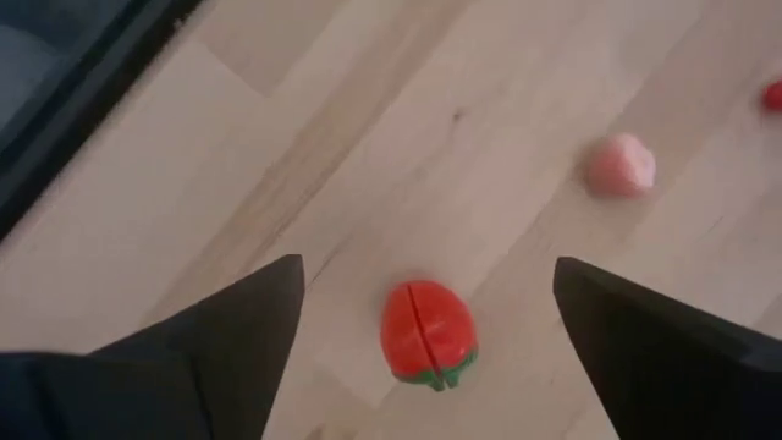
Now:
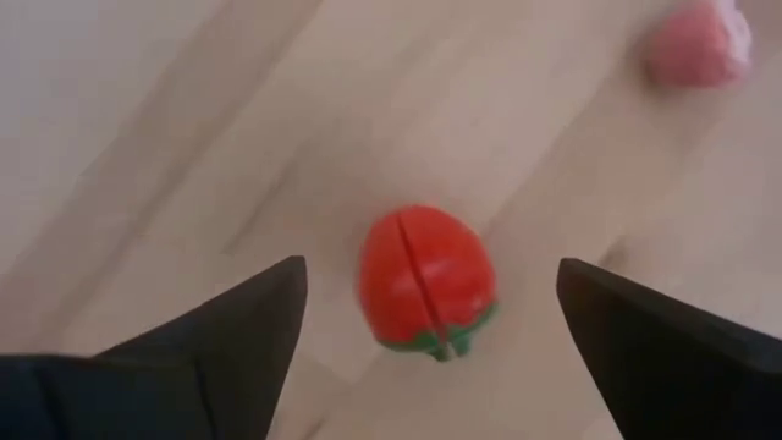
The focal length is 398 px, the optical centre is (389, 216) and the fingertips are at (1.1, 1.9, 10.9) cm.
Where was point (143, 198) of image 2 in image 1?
[236, 270]
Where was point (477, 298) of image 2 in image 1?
[462, 347]
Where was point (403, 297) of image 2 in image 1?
[411, 345]
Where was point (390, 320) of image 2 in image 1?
[402, 361]
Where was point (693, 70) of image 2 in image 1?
[616, 187]
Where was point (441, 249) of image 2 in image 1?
[438, 312]
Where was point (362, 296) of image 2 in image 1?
[384, 343]
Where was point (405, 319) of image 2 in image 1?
[412, 361]
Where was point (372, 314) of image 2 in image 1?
[390, 357]
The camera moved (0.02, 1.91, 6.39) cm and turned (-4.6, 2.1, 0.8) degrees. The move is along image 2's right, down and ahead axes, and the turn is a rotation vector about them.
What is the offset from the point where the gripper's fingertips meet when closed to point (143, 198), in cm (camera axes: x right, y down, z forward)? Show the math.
Same point in image 1: (236, 270)
Lens distortion: small
With the camera's turn undone = (236, 270) rotated by (4.6, -2.1, -0.8) degrees = (221, 241)
Disparity in x = 221 - 143 = 78 px
Pixels from centre = 221 - 389 = -168 px
Depth = (focal length * move right - pixels from centre * move ahead) / disparity = (398 * 0.02 - (-168) * 6.39) / 78 = (7.96 - (-1073.52)) / 78 = 1081.48 / 78 = 13.9 cm
Right of the camera = (x - centre x) * depth / focal length = (143 - 389) * 13.9 / 398 = -8.6 cm
Down from the camera = (y - centre y) * depth / focal length = (198 - 216) * 13.9 / 398 = -0.6 cm
From the fingertips = (right, down, depth) - fingertips = (-8.6, -0.6, 13.9) - (1.1, 1.9, 10.9) = (-9.7, -2.5, 3.0) cm
If I closed now, would that point be between the fingertips? no
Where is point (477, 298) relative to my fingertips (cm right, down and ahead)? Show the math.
Same point in image 1: (462, 347)
Lens distortion: small
With the camera's turn undone = (462, 347) rotated by (4.6, -2.1, -0.8) degrees = (447, 311)
Disparity in x = 447 - 477 = -30 px
Pixels from centre = 447 - 389 = 58 px
Depth = (focal length * move right - pixels from centre * move ahead) / disparity = (398 * 0.02 - 58 * 6.39) / (-30) = (7.96 - 370.62) / (-30) = -362.66 / (-30) = 12.1 cm
Right of the camera = (x - centre x) * depth / focal length = (477 - 389) * 12.1 / 398 = 2.7 cm
Down from the camera = (y - centre y) * depth / focal length = (298 - 216) * 12.1 / 398 = 2.5 cm
From the fingertips = (right, down, depth) - fingertips = (2.7, 2.5, 12.1) - (1.1, 1.9, 10.9) = (1.6, 0.6, 1.2) cm
If I closed now, would that point be between the fingertips? maybe
